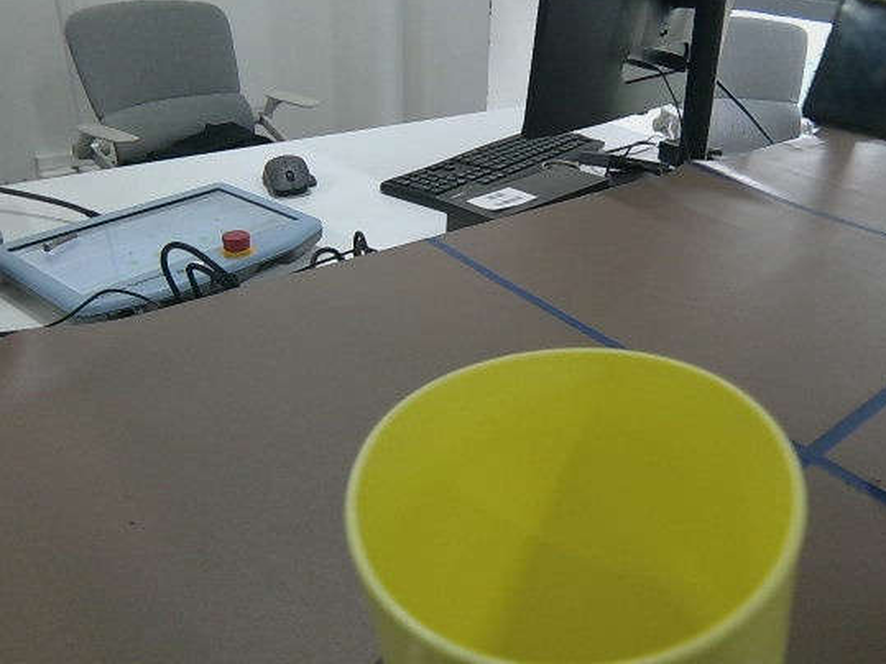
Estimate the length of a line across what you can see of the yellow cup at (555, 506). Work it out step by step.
Physical size ≈ 7.2 cm
Edge pixels: (347, 506), (804, 506)
Size in the image = 804 - 347 = 457 px
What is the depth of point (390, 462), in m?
0.137
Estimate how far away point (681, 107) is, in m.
1.117
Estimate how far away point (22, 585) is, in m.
0.341
